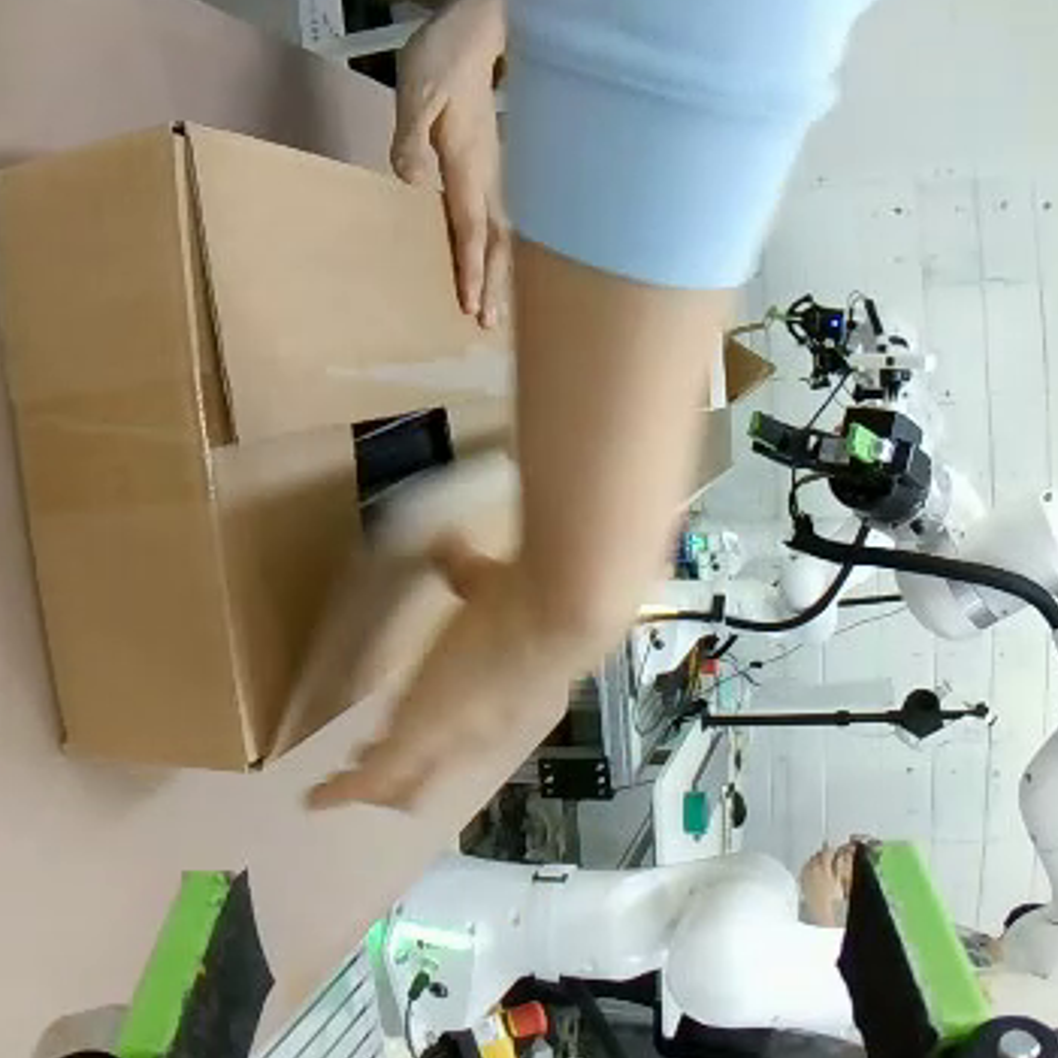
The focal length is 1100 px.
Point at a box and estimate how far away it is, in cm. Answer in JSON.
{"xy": [219, 297], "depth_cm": 39.0}
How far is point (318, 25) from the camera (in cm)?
228.1
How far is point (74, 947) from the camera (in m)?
0.45
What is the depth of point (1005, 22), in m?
2.77
